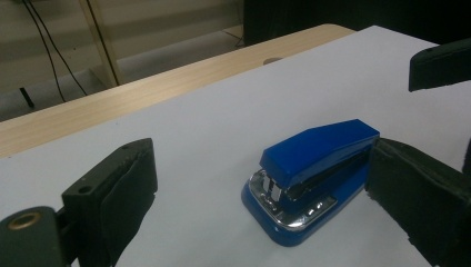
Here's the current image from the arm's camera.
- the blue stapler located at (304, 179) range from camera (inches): 6
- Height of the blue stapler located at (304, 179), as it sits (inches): 2
